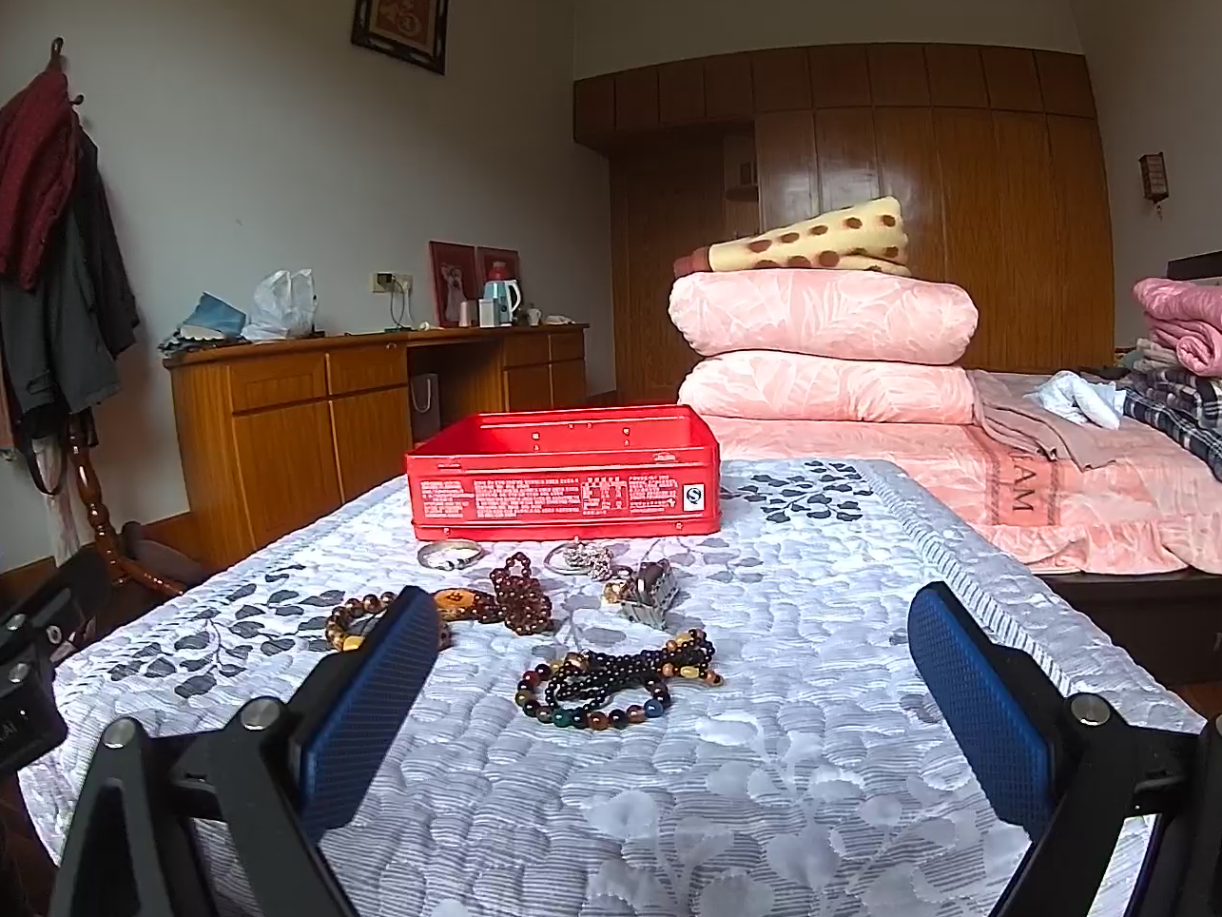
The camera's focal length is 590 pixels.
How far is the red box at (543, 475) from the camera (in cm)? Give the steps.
Actual span ≈ 24.0 cm
Edge pixels: (408, 481), (719, 468)
Span in pixels = √((719 − 408)² + (481 − 468)²) = 311 px
Distance from the camera = focal length × actual span / span in pixels = 590 × 24.0 / 311 = 45.5 cm
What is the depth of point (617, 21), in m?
3.667
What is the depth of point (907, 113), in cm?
315.3
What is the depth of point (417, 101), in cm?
244.8
